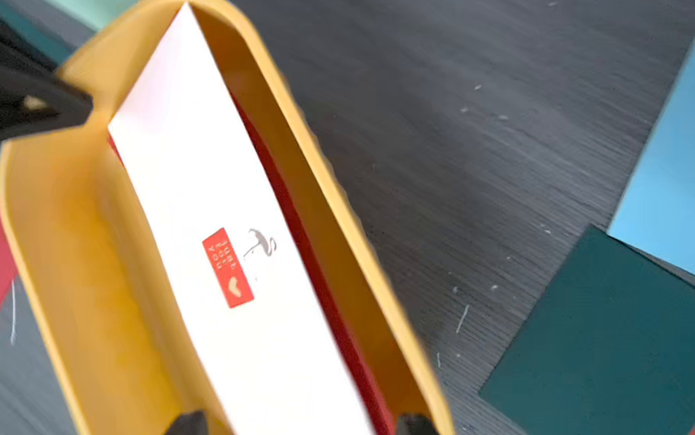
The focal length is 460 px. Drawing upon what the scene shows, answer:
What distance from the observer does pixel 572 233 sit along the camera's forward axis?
263 millimetres

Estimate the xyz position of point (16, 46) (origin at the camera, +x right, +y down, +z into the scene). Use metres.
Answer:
(-0.151, -0.072, 0.191)

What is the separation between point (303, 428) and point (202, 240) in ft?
0.311

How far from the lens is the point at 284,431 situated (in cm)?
22.6

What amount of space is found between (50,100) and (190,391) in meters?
0.177

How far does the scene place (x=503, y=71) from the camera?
264 millimetres

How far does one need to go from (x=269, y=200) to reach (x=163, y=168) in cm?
7.1

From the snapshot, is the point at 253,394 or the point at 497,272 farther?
the point at 497,272

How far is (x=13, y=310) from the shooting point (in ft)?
1.124

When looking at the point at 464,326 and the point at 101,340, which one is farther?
the point at 464,326

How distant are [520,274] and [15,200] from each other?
27.7cm

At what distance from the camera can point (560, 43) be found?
0.844 feet

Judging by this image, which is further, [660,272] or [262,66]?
[660,272]

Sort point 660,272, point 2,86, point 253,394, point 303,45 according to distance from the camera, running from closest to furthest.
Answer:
point 2,86 → point 253,394 → point 660,272 → point 303,45

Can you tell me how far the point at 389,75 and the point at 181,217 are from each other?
0.145 meters

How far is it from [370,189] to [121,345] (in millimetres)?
167

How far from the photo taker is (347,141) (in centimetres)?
28.5

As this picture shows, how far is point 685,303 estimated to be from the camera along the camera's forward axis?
0.255m

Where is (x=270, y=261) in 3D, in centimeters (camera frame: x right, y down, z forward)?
(-3.6, 1.8, 20.6)

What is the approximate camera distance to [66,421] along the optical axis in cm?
33.8

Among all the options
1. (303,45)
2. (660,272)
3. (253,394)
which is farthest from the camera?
(303,45)

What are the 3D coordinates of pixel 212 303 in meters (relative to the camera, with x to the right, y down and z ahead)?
(-0.070, 0.040, 0.234)

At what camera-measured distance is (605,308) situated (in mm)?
263
